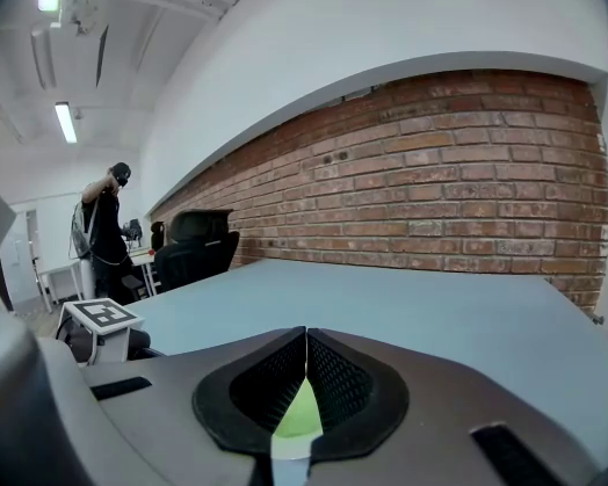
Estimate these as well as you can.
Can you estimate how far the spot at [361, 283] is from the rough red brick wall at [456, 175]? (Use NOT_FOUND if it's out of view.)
About 44.2 centimetres apart.
